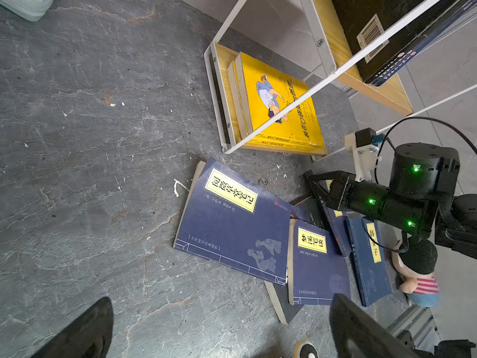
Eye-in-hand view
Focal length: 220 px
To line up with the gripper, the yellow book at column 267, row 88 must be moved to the left in this image.
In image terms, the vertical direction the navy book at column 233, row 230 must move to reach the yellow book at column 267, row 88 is up.
